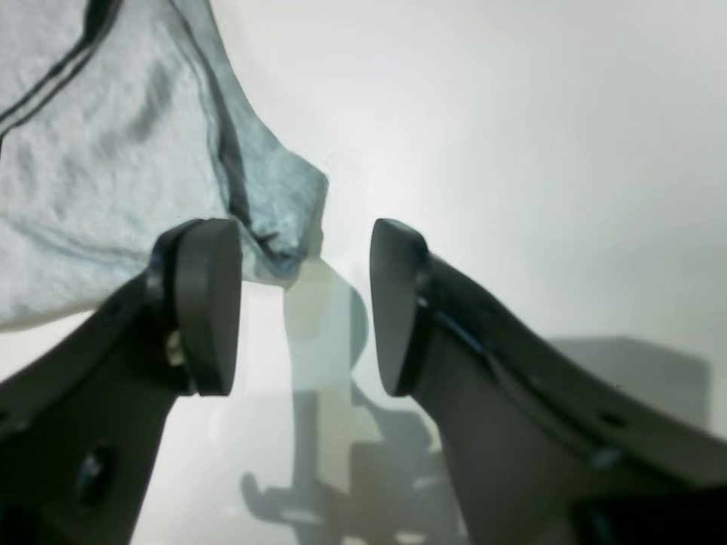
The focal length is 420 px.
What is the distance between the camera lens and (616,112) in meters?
0.14

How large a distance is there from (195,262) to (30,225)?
0.17 meters

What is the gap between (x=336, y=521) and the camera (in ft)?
0.53

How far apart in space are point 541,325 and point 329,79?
124 millimetres

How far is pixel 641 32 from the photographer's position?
14.4 cm

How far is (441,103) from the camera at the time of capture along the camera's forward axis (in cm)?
15.9

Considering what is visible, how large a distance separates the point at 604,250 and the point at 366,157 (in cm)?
8.9

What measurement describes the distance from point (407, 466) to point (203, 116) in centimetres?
16.2

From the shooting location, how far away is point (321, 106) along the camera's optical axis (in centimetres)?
16.9

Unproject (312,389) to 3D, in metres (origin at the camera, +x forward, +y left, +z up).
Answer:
(0.164, 0.021, -0.046)

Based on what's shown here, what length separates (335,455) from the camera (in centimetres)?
16.1

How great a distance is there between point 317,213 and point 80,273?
4.47 inches

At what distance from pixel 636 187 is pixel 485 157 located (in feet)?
0.16

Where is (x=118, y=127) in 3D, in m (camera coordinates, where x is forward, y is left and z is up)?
(0.180, 0.112, 0.066)

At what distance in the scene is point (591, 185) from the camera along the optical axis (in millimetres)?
145

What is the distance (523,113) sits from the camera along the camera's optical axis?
15.2cm

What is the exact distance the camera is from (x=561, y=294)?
0.474 ft

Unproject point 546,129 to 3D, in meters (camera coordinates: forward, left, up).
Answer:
(0.149, -0.063, 0.050)
